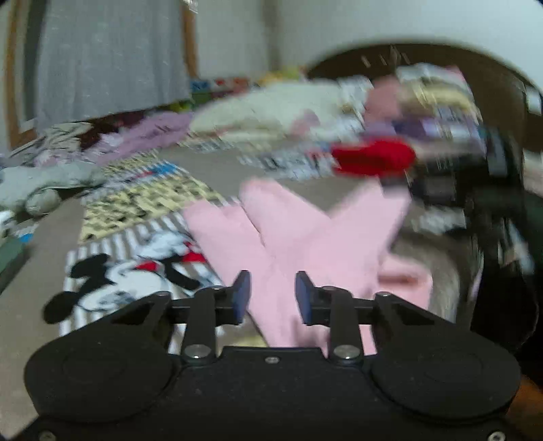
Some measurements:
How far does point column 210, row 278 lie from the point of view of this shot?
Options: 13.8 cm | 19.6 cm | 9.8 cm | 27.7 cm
27.7 cm
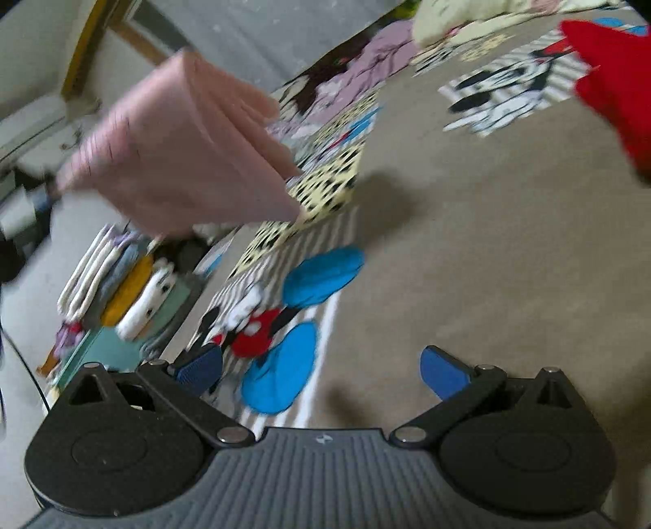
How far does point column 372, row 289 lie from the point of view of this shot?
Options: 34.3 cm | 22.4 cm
22.4 cm
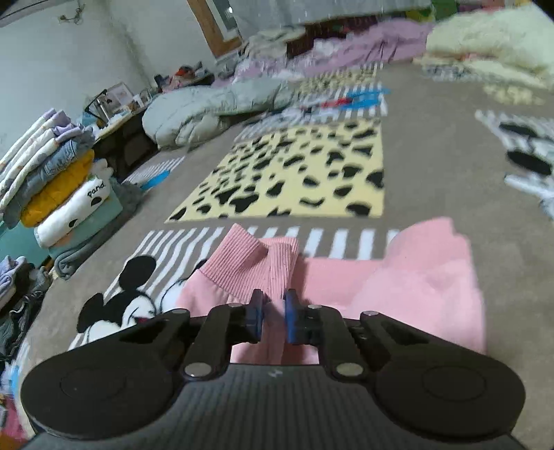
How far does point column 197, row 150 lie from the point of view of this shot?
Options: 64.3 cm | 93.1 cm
64.3 cm
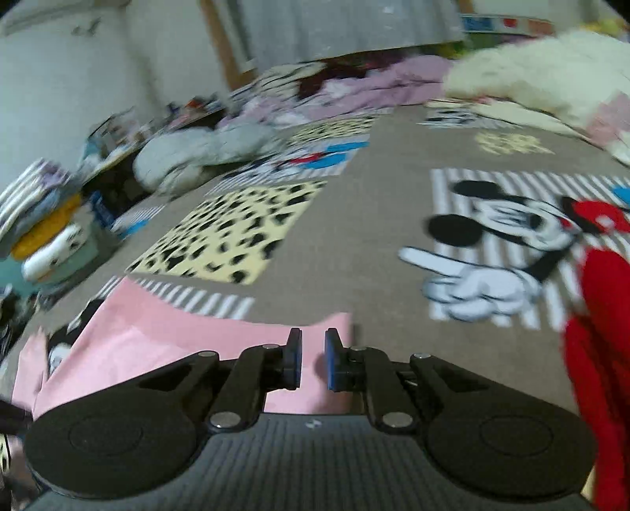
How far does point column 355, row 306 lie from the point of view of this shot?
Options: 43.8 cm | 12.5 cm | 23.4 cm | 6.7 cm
23.4 cm
